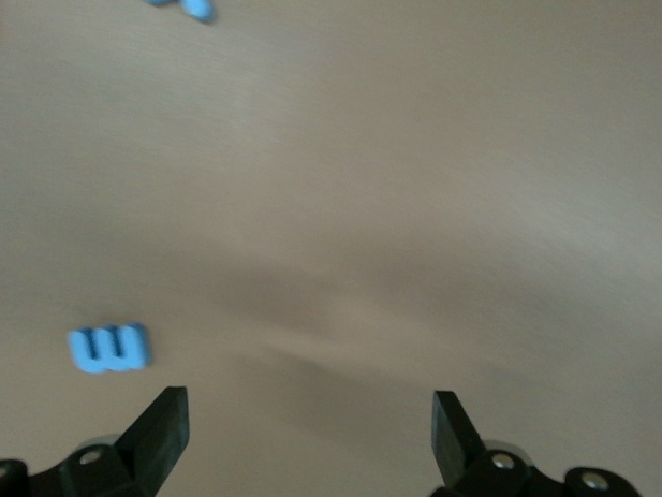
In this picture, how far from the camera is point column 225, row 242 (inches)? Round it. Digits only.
8
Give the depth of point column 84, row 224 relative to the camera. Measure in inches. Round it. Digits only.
8
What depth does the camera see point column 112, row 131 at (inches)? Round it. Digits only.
8
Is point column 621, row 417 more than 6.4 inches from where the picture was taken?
yes
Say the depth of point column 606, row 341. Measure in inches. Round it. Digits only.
9
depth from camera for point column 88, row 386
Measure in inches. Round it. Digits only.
9
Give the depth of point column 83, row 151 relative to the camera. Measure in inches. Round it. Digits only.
8
